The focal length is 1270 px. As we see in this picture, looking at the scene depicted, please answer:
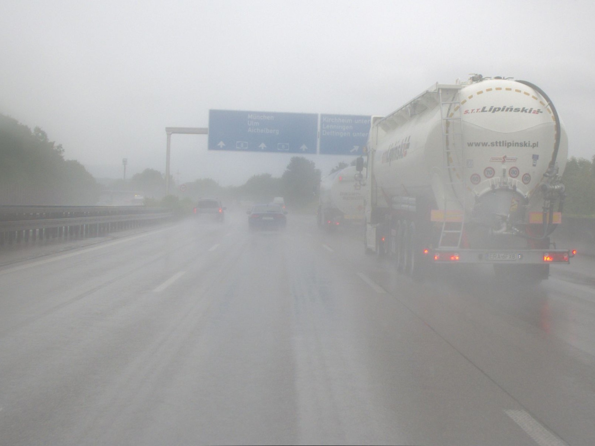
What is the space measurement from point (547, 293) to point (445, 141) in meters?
3.06

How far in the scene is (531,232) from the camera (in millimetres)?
21328

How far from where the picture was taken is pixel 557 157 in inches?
828

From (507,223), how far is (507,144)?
132 centimetres

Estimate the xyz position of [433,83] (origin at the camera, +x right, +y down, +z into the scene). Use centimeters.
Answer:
(227, -232, 2120)

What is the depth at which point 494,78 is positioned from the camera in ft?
68.9

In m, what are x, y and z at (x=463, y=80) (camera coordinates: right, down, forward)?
(2.75, -2.35, 21.03)

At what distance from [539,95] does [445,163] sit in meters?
1.89

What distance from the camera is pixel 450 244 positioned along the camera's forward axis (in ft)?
69.9

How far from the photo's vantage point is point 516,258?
68.8ft

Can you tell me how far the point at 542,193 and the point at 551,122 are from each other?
1.16 metres

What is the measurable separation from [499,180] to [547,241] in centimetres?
137

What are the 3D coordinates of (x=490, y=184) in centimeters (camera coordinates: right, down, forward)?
(318, -63, 2101)

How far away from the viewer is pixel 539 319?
69.7 feet

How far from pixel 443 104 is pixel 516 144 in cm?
138

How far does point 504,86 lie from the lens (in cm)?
2105

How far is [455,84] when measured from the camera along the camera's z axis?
833 inches

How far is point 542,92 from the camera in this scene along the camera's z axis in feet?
69.2
